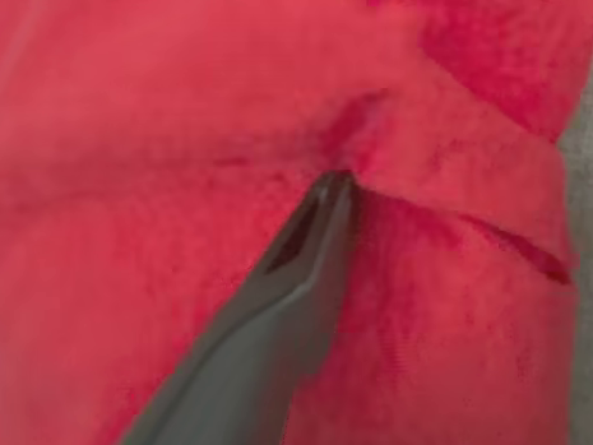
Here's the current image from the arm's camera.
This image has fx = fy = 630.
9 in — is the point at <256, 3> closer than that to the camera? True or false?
True.

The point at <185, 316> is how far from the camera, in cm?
11.2 cm.

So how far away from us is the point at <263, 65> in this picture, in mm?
96 mm.

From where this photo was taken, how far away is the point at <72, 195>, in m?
0.119 m.

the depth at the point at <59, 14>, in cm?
11.7 cm.

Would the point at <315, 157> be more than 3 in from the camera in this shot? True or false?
True.

